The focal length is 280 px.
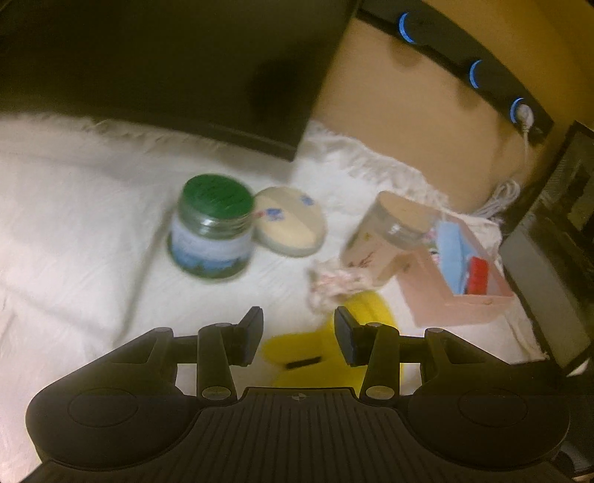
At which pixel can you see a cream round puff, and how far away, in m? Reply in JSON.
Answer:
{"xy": [287, 227], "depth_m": 0.314}

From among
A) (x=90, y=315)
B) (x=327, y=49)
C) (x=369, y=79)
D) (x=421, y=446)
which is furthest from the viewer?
(x=369, y=79)

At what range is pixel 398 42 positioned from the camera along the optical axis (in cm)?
33.7

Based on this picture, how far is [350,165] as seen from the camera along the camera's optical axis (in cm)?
41.3

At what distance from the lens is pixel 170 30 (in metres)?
0.208

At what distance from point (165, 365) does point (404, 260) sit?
0.976 ft

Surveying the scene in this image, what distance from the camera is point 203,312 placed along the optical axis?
235mm

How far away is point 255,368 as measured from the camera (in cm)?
21.1

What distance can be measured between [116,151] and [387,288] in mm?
409

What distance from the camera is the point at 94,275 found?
0.605 ft

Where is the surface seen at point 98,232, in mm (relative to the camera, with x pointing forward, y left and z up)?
(205, 181, 12)

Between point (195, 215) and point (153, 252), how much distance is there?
0.224 feet

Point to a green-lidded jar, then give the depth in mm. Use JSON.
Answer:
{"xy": [212, 227], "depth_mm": 218}

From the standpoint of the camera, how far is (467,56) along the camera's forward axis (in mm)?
322

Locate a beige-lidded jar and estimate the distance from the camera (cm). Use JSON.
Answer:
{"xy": [386, 238], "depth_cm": 29.2}

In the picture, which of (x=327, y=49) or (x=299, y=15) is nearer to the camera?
(x=299, y=15)

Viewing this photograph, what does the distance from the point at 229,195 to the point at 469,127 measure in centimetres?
47.8

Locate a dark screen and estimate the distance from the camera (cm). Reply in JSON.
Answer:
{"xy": [167, 66], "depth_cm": 23.6}

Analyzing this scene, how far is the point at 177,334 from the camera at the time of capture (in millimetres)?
209

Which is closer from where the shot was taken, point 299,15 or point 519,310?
point 299,15

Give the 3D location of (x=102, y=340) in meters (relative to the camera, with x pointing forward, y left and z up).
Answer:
(0.166, 0.150, -0.073)

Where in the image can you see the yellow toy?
(333,349)
